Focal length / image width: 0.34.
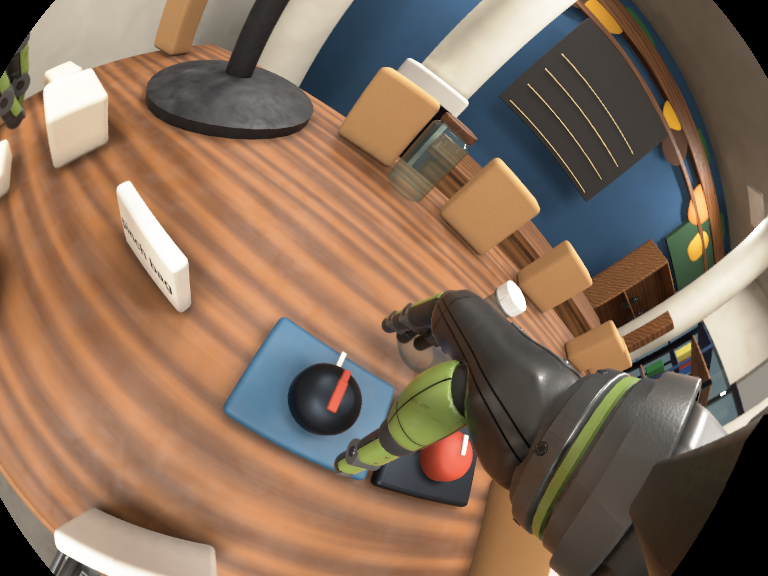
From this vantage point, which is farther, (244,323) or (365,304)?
(365,304)

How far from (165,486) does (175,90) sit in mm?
631

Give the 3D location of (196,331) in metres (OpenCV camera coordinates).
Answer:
(-0.198, 0.046, 0.227)

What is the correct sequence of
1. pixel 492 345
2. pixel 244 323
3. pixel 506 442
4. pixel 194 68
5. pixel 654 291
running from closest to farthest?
pixel 506 442 → pixel 492 345 → pixel 244 323 → pixel 194 68 → pixel 654 291

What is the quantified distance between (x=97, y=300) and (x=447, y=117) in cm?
65.4

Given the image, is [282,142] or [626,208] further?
[626,208]

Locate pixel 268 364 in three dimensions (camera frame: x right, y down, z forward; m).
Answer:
(-0.118, 0.078, 0.244)

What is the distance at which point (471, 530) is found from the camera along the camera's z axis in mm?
270

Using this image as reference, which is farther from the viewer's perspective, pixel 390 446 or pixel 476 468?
pixel 476 468

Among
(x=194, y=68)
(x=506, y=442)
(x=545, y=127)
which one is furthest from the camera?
(x=545, y=127)

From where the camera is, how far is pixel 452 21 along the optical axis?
145.2 centimetres

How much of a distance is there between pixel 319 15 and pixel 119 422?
1.82 m

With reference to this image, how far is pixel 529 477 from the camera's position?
1.86 inches

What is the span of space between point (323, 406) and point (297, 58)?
1.80 meters

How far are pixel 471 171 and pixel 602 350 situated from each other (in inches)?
43.58

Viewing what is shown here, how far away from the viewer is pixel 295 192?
1.345 ft

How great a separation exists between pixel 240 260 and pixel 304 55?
1.63 m

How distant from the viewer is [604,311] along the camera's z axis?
235.8 cm

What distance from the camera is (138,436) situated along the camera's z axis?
5.47 inches

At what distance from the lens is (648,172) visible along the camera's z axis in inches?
63.66

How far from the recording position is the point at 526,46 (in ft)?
4.61

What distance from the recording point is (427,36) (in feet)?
5.33

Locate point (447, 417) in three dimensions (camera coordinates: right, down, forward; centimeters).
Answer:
(2.4, 4.8, 8.8)
